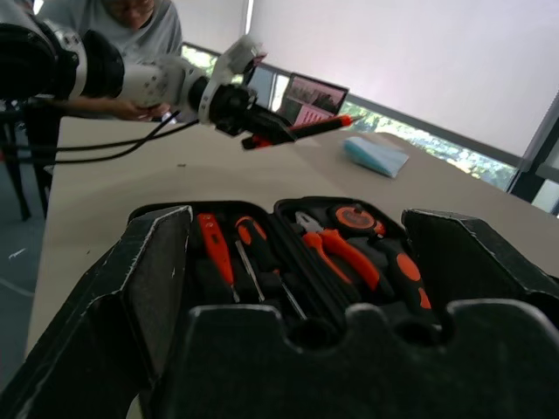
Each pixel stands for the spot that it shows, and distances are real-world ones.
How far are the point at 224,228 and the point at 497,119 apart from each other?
91.3 centimetres

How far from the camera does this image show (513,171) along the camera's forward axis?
934 mm

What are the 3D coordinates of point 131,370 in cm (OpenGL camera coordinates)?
(-2.8, -3.2, -6.4)

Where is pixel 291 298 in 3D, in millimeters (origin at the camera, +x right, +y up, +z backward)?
(12, -78, -277)

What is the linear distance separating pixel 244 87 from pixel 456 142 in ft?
2.76

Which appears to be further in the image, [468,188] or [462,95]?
[462,95]

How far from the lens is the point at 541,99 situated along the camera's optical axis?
0.85 m

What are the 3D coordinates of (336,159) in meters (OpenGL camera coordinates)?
(0.121, 0.088, -0.700)

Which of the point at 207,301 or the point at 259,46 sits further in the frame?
the point at 259,46

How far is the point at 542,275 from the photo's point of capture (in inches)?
2.37

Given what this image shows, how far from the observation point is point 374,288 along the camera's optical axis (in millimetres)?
305

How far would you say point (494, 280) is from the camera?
0.209ft

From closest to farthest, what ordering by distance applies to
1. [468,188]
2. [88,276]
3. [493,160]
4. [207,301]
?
1. [88,276]
2. [207,301]
3. [468,188]
4. [493,160]

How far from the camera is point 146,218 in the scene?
77mm

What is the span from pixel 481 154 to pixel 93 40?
0.99m

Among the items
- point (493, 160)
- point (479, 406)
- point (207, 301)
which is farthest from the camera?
point (493, 160)

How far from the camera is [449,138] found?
103.9 centimetres

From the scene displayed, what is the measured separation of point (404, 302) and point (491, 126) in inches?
34.29

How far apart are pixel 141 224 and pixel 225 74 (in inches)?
14.52

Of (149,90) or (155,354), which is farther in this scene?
(149,90)

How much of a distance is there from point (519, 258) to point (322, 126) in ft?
1.21

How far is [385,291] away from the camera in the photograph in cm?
29.8

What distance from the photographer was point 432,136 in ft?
3.57
